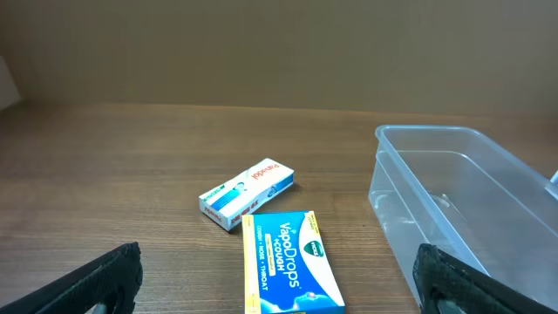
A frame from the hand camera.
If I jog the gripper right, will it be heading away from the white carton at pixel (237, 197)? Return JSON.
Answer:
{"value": true}
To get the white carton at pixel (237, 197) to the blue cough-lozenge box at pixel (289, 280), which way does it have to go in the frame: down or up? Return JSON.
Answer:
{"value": "down"}
